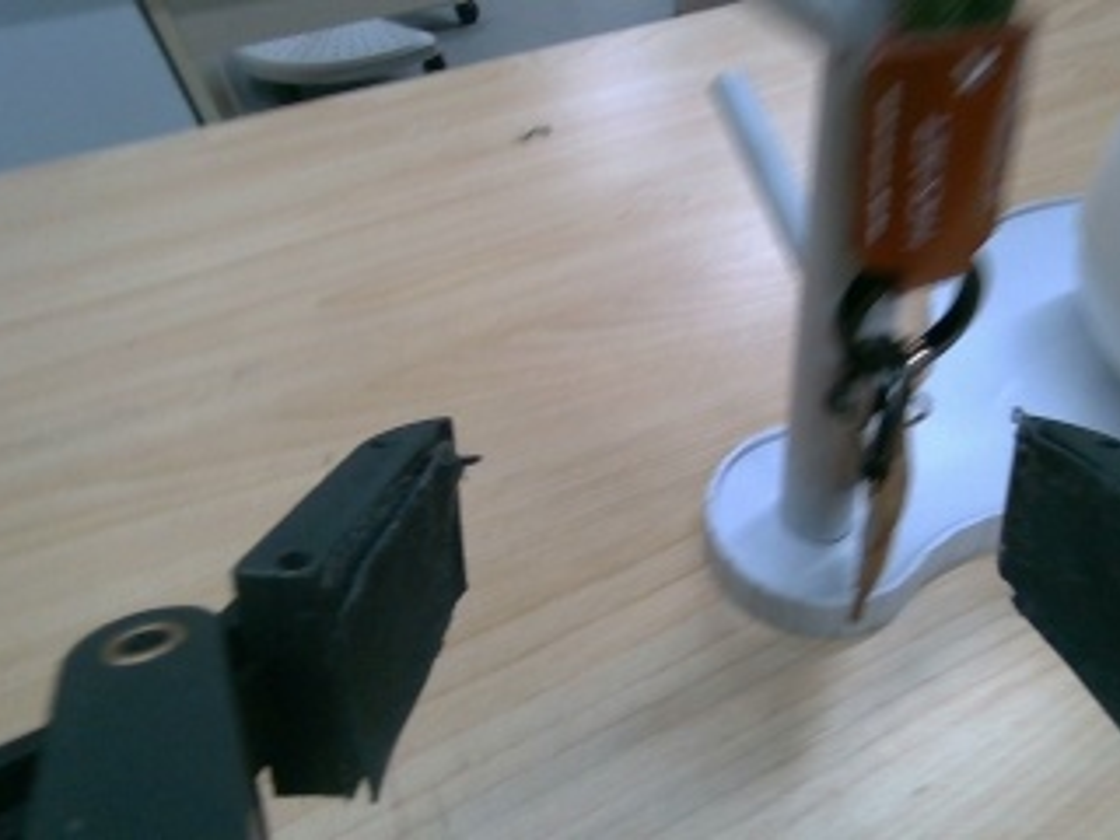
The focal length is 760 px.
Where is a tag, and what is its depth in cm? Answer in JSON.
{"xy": [943, 82], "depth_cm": 10.7}
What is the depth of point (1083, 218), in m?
0.204
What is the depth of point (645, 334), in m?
0.267
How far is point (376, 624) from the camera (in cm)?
7.5
